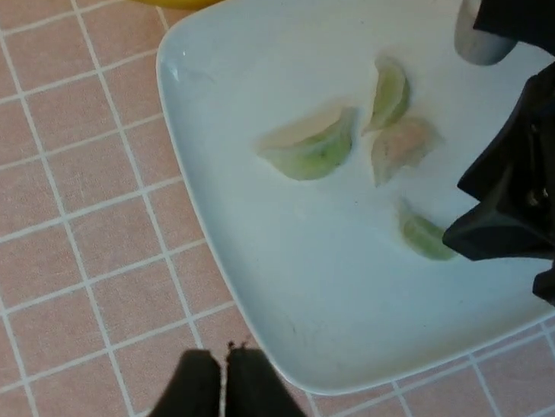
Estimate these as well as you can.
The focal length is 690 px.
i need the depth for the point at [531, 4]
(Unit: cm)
24.3 cm
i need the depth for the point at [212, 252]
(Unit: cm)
37.4 cm
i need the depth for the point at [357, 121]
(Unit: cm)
42.1 cm
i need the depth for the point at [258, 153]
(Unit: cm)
40.5 cm
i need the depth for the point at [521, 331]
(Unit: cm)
41.4 cm
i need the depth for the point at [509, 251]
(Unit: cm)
34.2 cm
